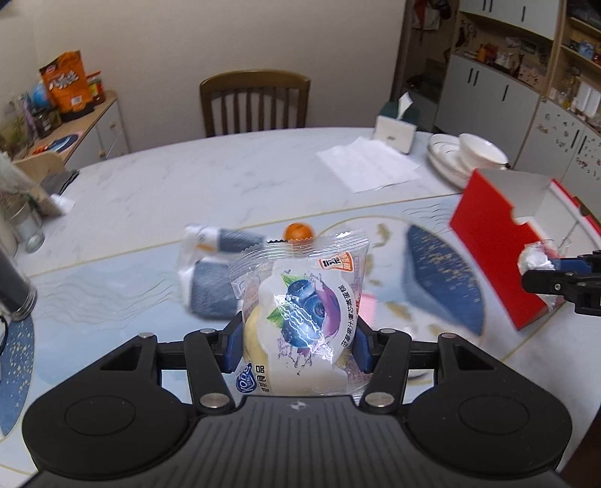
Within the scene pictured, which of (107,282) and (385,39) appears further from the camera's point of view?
(385,39)

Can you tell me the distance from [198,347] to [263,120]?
123.5 cm

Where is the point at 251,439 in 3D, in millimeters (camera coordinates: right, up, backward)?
(-10, -39, -48)

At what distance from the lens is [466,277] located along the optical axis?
337mm

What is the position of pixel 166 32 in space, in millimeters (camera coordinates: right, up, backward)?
(-507, 839, -750)

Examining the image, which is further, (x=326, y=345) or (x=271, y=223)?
(x=271, y=223)

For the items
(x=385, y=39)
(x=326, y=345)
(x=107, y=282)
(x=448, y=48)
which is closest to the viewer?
(x=326, y=345)

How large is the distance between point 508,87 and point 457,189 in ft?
6.392

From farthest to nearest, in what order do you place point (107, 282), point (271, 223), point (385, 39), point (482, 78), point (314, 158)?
point (482, 78), point (385, 39), point (314, 158), point (271, 223), point (107, 282)

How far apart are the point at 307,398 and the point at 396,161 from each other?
553 millimetres

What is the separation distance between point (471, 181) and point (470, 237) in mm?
83

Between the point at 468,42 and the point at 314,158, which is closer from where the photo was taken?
the point at 314,158

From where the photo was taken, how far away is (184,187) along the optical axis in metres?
0.436

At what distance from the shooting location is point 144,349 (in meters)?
0.079

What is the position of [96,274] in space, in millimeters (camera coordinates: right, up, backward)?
(-269, -32, -304)

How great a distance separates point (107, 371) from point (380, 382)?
3.05 inches

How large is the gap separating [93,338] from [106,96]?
1071mm

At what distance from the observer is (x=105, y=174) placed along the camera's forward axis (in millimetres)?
465

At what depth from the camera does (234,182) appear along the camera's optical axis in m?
0.449

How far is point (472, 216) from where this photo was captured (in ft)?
1.156

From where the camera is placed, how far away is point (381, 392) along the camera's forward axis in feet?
0.206

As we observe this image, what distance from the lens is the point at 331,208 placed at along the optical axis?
1.363ft

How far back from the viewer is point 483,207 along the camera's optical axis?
32.8cm
